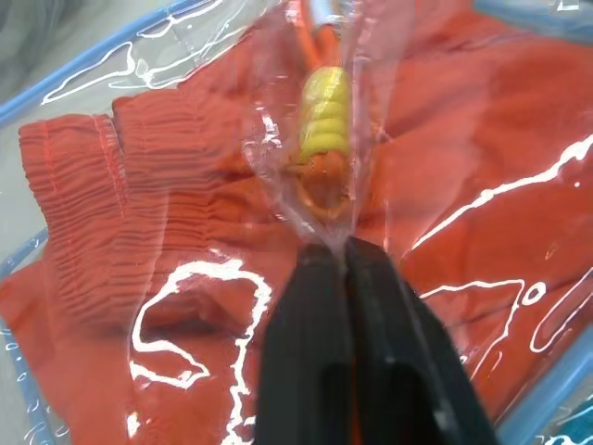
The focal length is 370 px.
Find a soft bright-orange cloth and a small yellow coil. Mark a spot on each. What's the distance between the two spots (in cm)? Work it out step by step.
Soft bright-orange cloth: pixel (146, 192), depth ≈ 12.1 cm
Small yellow coil: pixel (326, 92), depth ≈ 11.1 cm
Offset across the image ≈ 6.6 cm
Depth offset = 12.1 - 11.1 = 1.0 cm
Distance = √(offset across the image² + depth offset²) = √(6.6² + 1.0²) = 6.7 cm
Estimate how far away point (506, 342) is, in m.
0.08
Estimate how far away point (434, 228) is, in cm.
10.0
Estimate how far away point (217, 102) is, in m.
0.13
